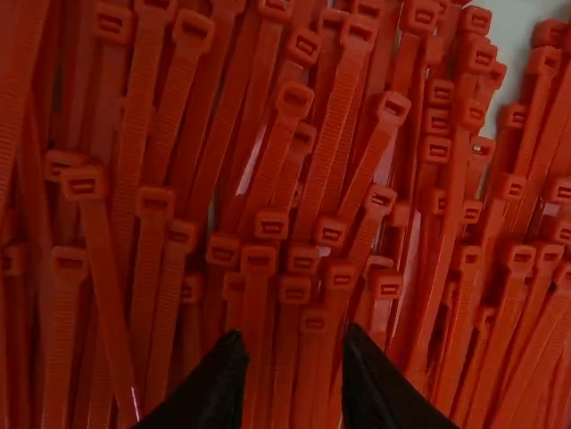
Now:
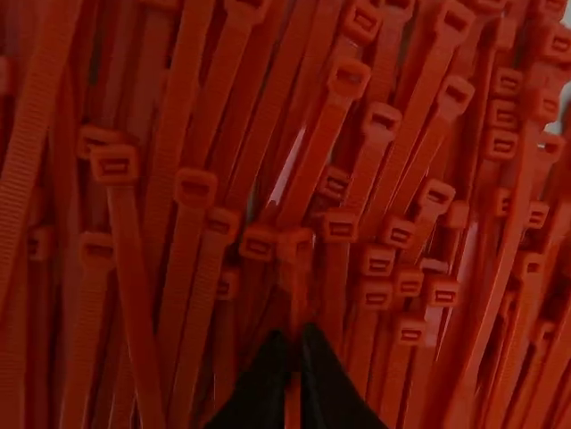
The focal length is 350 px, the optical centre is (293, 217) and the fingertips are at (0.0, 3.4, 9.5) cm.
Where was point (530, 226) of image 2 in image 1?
[466, 222]
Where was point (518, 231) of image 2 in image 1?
[454, 227]
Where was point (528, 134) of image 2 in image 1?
[458, 140]
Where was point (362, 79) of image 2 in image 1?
[307, 100]
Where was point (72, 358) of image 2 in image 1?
[50, 360]
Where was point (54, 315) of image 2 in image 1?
[32, 323]
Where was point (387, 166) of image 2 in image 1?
[335, 176]
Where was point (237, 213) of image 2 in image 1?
[196, 224]
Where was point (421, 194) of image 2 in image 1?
[366, 198]
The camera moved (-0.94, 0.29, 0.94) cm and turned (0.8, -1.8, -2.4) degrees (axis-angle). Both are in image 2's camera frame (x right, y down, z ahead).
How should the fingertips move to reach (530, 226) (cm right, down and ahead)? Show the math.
Match in image 1: (466, 222)
Lens distortion: small
Without the rotation = (466, 222) rotated by (-0.8, 1.8, 2.4) degrees = (480, 235)
Shift in x = 480 − 530 = -50 px
Pixels from centre = 480 − 293 = 187 px
Depth = (focal length × move right − pixels from centre × move ahead) ÷ shift = (350 × (-0.94) − 187 × 0.94) ÷ (-50) = (-329 − 175.78) ÷ (-50) = -504.78 ÷ (-50) = 10.1 cm
Right of the camera = (x − centre x) × depth ÷ focal length = (530 − 293) × 10.1 ÷ 350 = 6.8 cm
Down from the camera = (y − centre y) × depth ÷ focal length = (226 − 217) × 10.1 ÷ 350 = 0.3 cm
Offset = (right, down, depth) − fingertips = (6.8, 0.3, 10.1) − (0.0, 3.4, 9.5) = (6.8, -3.1, 0.6) cm
Would the fingertips close on that exact spot? no
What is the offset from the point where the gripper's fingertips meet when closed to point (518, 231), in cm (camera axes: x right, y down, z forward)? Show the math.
Match in image 1: (454, 227)
Lens distortion: small
Without the rotation = (454, 227) rotated by (-0.8, 1.8, 2.4) degrees = (467, 239)
Shift in x = 467 − 518 = -51 px
Pixels from centre = 467 − 293 = 174 px
Depth = (focal length × move right − pixels from centre × move ahead) ÷ shift = (350 × (-0.94) − 174 × 0.94) ÷ (-51) = (-329 − 163.56) ÷ (-51) = -492.56 ÷ (-51) = 9.7 cm
Right of the camera = (x − centre x) × depth ÷ focal length = (518 − 293) × 9.7 ÷ 350 = 6.2 cm
Down from the camera = (y − centre y) × depth ÷ focal length = (231 − 217) × 9.7 ÷ 350 = 0.4 cm
Offset = (right, down, depth) − fingertips = (6.2, 0.4, 9.7) − (0.0, 3.4, 9.5) = (6.2, -3.0, 0.2) cm
Would the fingertips close on that exact spot? no
